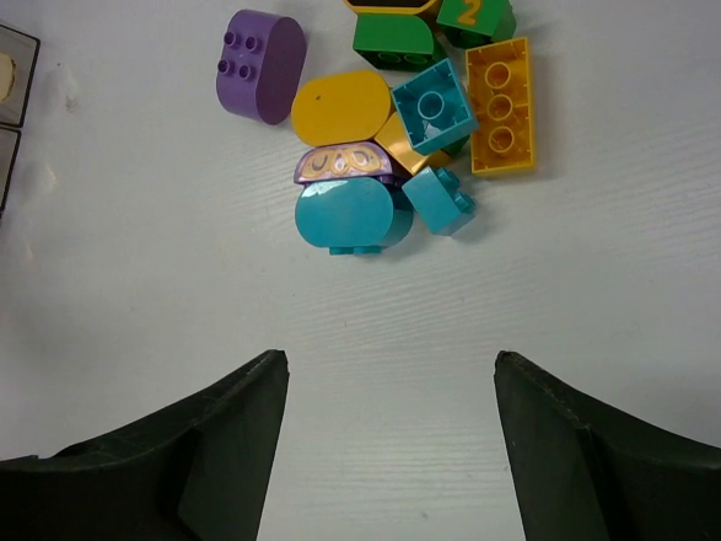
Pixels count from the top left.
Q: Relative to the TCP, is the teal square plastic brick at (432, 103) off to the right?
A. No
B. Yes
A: B
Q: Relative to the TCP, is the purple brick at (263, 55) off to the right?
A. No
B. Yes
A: A
